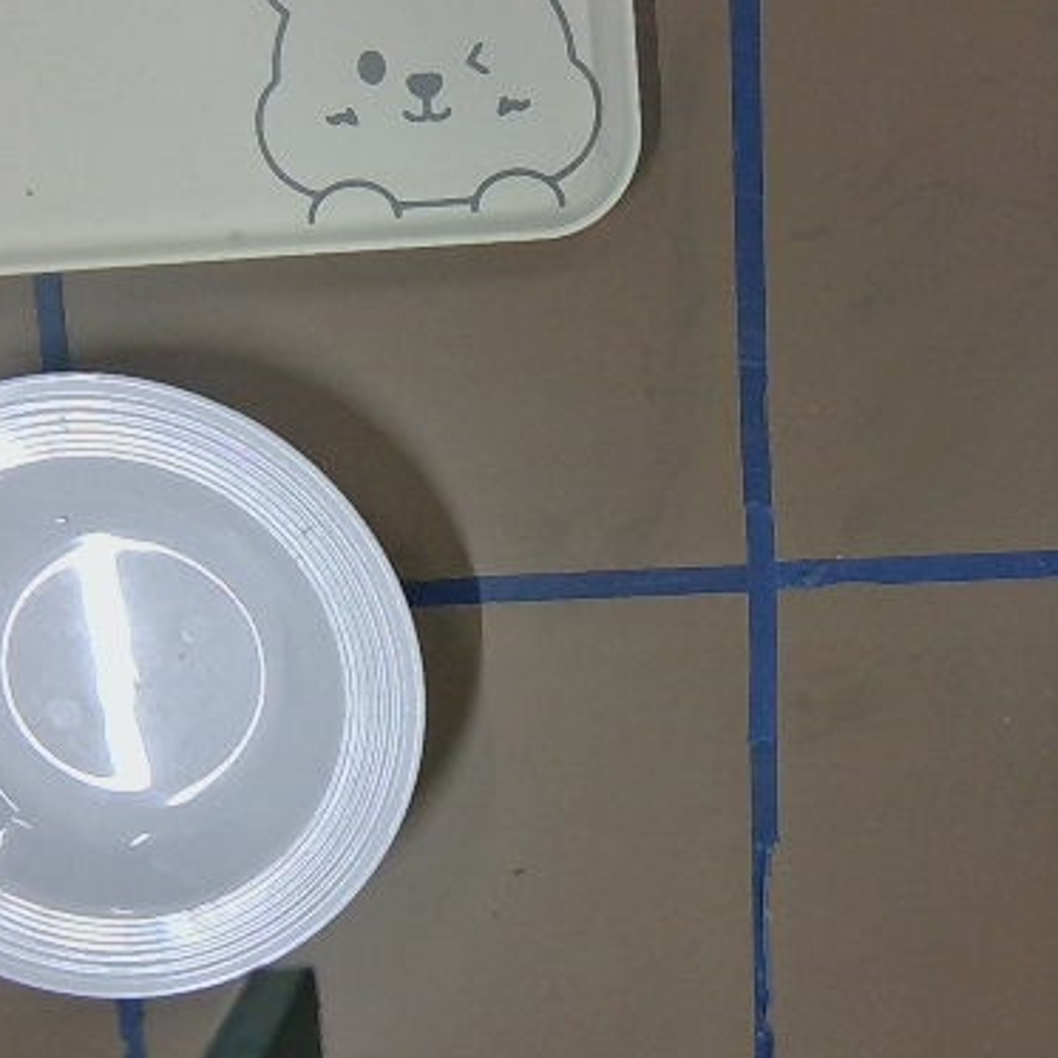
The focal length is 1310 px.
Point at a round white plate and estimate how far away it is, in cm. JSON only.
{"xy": [103, 699], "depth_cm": 47.8}
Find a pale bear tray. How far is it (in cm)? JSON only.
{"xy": [26, 52], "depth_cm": 43.8}
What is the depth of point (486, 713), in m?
0.48
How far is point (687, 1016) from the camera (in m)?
0.50
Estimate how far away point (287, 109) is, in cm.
44.1
